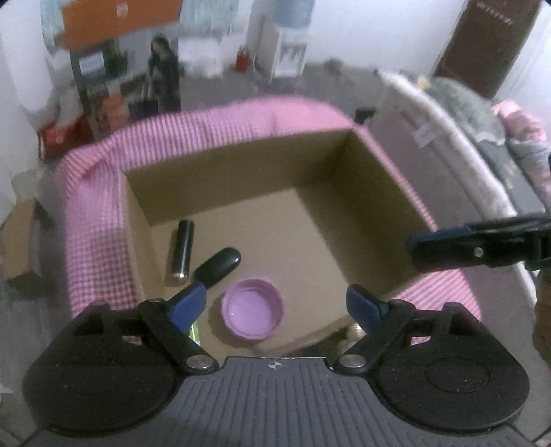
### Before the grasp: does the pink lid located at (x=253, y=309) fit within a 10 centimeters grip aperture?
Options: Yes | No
Yes

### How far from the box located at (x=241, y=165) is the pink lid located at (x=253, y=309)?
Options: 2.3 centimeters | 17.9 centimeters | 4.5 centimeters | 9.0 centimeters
17.9 centimeters

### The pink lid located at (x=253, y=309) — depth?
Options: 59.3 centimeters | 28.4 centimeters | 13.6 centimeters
28.4 centimeters

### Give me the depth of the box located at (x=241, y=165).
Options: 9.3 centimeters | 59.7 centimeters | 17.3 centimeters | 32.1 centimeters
32.1 centimeters

